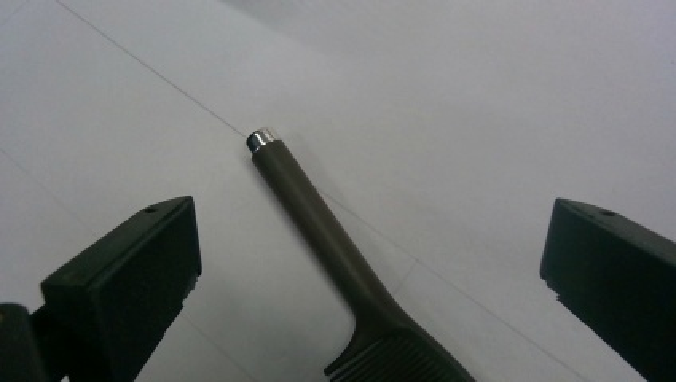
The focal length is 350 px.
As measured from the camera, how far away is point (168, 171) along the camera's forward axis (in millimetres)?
193

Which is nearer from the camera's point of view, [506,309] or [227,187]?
[506,309]

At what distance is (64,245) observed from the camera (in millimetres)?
186

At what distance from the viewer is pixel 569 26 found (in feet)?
0.658

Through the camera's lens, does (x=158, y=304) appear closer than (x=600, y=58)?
Yes

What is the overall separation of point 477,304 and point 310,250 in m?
0.085

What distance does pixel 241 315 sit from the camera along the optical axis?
0.171 m

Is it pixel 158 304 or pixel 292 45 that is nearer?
pixel 158 304

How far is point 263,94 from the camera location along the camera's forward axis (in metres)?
0.202

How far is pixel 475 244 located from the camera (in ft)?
0.565

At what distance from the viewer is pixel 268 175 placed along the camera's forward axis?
17.3 centimetres

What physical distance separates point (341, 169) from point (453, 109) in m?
0.071

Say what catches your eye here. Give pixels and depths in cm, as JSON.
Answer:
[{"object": "handle", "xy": [314, 214], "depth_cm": 16.6}]

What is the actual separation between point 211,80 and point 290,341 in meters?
0.154

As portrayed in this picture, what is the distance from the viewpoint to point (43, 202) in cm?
19.3

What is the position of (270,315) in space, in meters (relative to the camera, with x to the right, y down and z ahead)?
(-0.033, 0.062, 0.170)

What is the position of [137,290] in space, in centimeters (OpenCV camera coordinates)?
(-3.8, 1.9, 6.6)

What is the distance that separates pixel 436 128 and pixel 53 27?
252 mm
